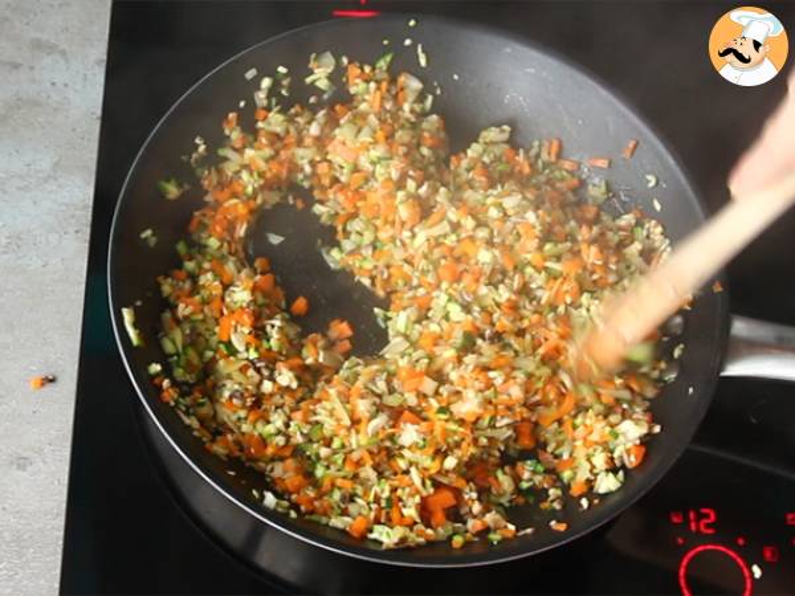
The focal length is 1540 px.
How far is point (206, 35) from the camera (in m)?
0.79
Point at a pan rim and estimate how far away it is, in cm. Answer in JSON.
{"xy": [403, 554], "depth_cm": 63.2}
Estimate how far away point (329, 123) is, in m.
0.77
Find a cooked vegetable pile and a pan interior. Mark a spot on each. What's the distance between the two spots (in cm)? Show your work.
Cooked vegetable pile: pixel (444, 319), depth ≈ 71.9 cm
Pan interior: pixel (464, 106), depth ≈ 78.3 cm
Gap across the image ≈ 10.8 cm
Depth gap = 78.3 - 71.9 = 6.4 cm
Straight-line distance = sqrt(gap across the image^2 + depth gap^2) = sqrt(10.8^2 + 6.4^2) = 12.6 cm
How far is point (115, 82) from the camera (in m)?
0.77
